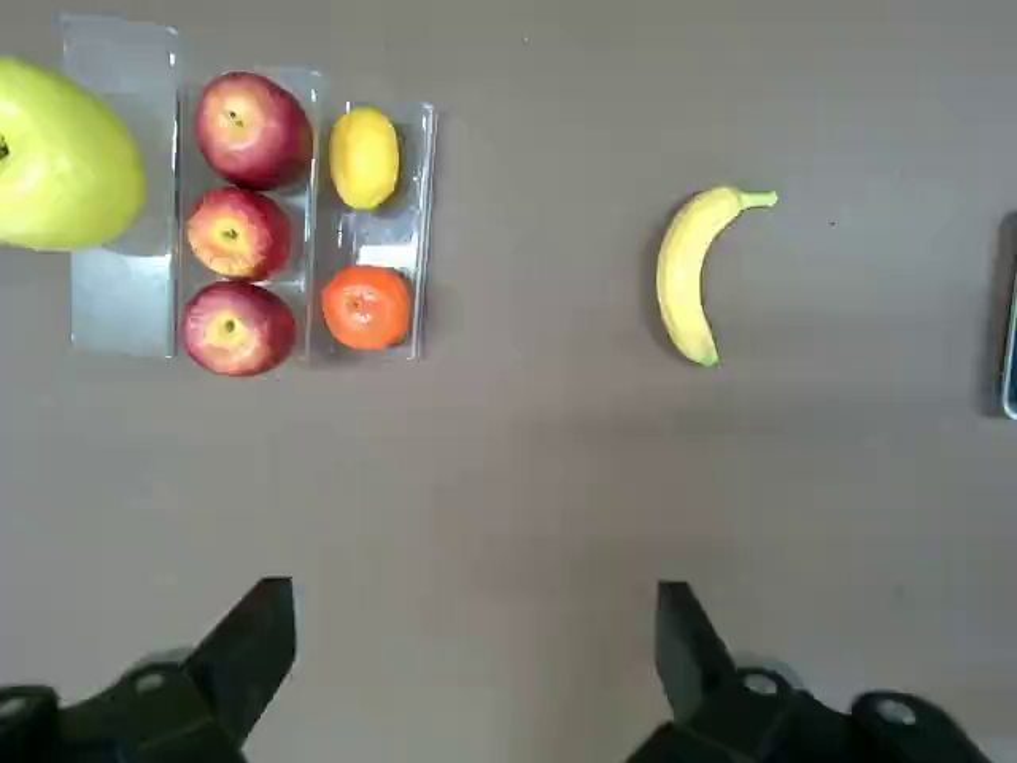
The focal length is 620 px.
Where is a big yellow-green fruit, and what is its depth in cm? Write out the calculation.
Pixel: (64, 154)
Opposite edges: (73, 81), (73, 248)
Apparent size = 248 - 81 = 167 px
Physical size ≈ 10.4 cm
Depth = focal length · physical size / apparent size = 620 · 10.4 / 167 = 38.6 cm
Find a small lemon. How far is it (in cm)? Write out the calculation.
Pixel: (363, 156)
Opposite edges: (365, 107), (365, 210)
Apparent size = 210 - 107 = 103 px
Physical size ≈ 8.4 cm
Depth = focal length · physical size / apparent size = 620 · 8.4 / 103 = 50.6 cm
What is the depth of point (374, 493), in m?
0.634
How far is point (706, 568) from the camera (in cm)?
64.6
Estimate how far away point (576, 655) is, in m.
0.664
